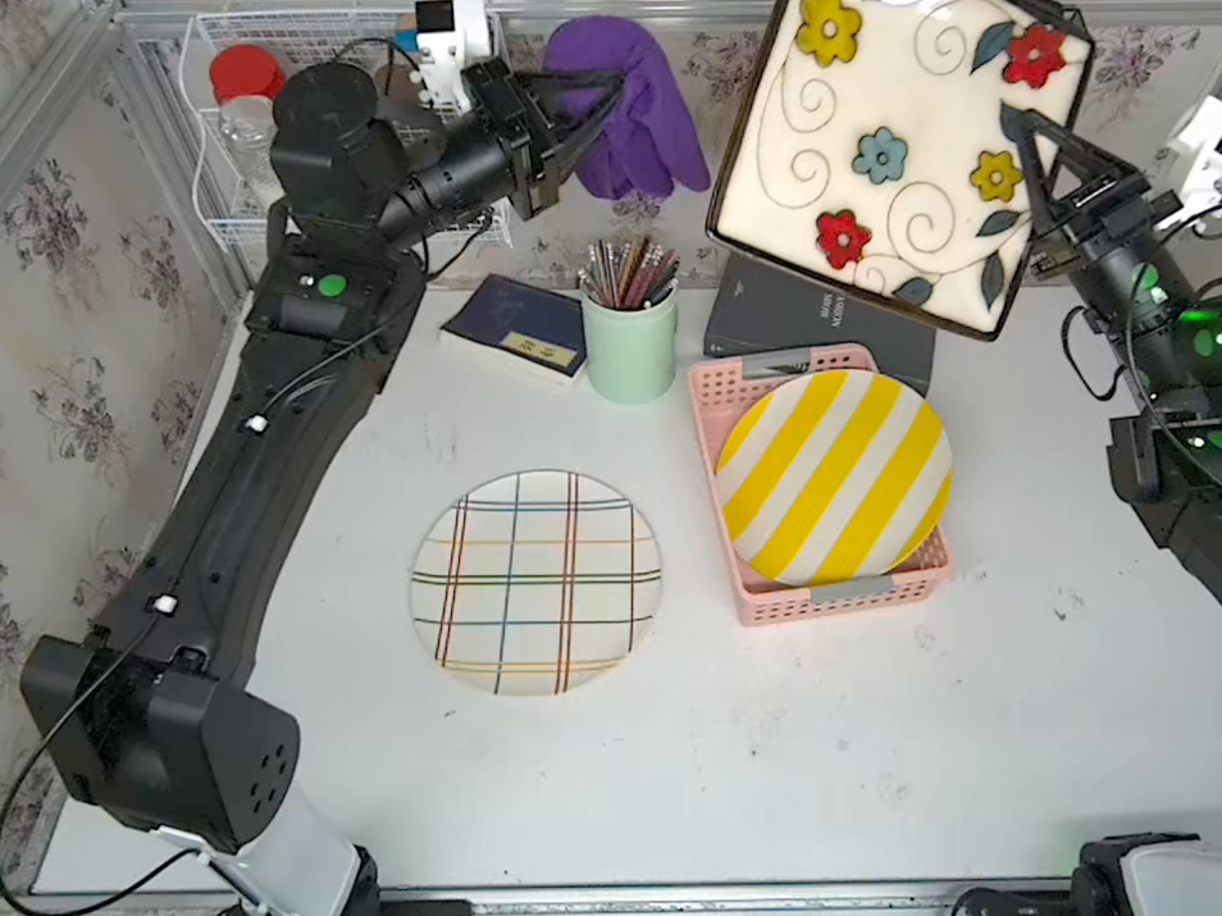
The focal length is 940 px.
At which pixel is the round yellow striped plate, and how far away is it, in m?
(821, 479), 0.987 m
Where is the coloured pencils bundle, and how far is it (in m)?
(618, 277), 1.057 m
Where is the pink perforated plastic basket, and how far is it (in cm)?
(720, 384), 105.9 cm
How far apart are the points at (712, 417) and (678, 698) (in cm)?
33.4
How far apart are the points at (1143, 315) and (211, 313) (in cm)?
108.3
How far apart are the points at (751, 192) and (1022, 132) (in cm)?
18.5
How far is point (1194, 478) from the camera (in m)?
0.550
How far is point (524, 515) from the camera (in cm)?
100.5
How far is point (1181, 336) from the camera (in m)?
0.542
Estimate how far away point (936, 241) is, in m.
0.597
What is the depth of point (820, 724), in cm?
88.0
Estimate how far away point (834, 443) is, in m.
1.010
